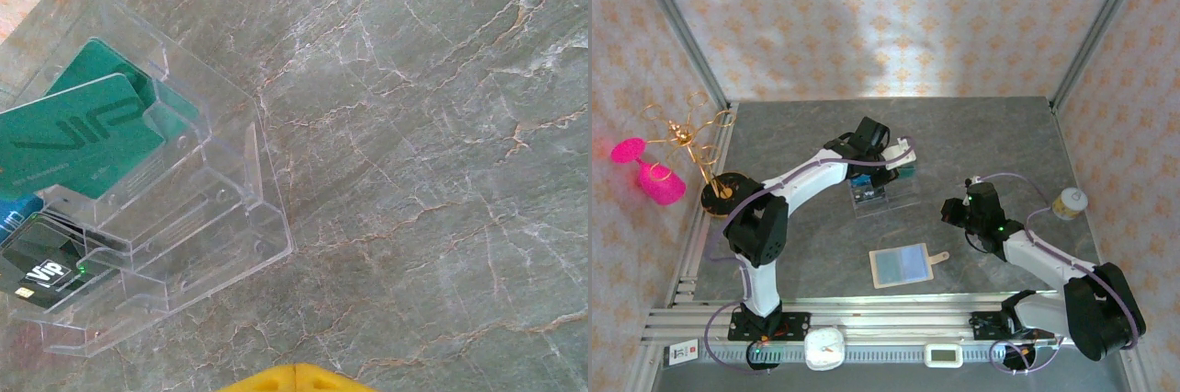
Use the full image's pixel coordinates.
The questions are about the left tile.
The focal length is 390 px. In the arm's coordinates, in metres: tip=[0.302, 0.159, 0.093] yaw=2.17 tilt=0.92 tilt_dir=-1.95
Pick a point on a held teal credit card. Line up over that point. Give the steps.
Held teal credit card: at (63, 134)
Spot straight below the gripper: (416, 367)
Offset right in the image ≈ -0.112 m
Offset up in the image ≈ 0.097 m
Image right, in the arm's axes = (cos(yaw), sin(yaw)) = (cos(2.17), sin(2.17)) = (-0.564, 0.826)
Image up, in the arm's axes = (-sin(yaw), cos(yaw)) = (-0.826, -0.564)
Move = offset right × image right + offset up × image up = -0.112 × (-0.564, 0.826) + 0.097 × (-0.826, -0.564) = (-0.017, -0.147) m
New position = tip + move = (0.302, 0.159) + (-0.017, -0.147) = (0.285, 0.012) m
Length of the move = √((-0.017)² + (-0.147)²) = 0.148 m
Lined up before the move (within 0.02 m)? 0.148 ≥ 0.02, so no
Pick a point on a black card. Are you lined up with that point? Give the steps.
Black card: at (34, 275)
Spot straight below the gripper: (416, 367)
Offset right in the image ≈ -0.217 m
Offset up in the image ≈ 0.050 m
Image right, in the arm's axes = (cos(yaw), sin(yaw)) = (cos(2.17), sin(2.17)) = (-0.564, 0.826)
Image up, in the arm's axes = (-sin(yaw), cos(yaw)) = (-0.826, -0.564)
Move = offset right × image right + offset up × image up = -0.217 × (-0.564, 0.826) + 0.050 × (-0.826, -0.564) = (0.081, -0.207) m
New position = tip + move = (0.302, 0.159) + (0.081, -0.207) = (0.383, -0.048) m
Length of the move = √(0.081² + (-0.207)²) = 0.222 m
Lined up (within 0.02 m)? 0.222 ≥ 0.02, so no
